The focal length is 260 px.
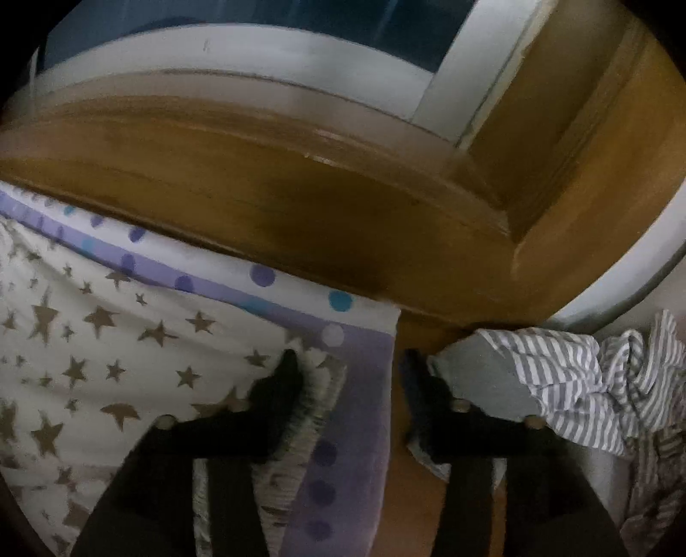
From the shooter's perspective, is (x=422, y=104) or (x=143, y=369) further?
(x=422, y=104)

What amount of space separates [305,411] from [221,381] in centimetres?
3.8

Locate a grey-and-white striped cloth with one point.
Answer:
[591,386]

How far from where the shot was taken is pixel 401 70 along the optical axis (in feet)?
0.48

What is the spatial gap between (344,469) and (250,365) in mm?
66

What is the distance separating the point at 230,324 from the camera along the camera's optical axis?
0.11 m

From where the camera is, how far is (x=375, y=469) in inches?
4.19

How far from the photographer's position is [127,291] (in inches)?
4.02

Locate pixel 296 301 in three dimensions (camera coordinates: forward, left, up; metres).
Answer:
(0.135, 0.025, -0.007)

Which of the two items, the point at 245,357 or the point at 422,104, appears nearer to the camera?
the point at 245,357

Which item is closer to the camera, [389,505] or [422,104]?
[389,505]

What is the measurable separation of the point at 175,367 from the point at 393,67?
23.8cm

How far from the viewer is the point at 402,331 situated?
0.15m

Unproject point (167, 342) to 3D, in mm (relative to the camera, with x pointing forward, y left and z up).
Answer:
(100, 82, -25)

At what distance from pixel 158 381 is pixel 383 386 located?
10.8cm

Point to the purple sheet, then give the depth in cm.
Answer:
(355, 407), 12.0 cm

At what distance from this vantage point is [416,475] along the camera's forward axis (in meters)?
0.11

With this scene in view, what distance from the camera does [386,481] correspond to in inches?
4.20

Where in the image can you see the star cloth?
[107,343]

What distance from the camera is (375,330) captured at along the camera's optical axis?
0.468 feet
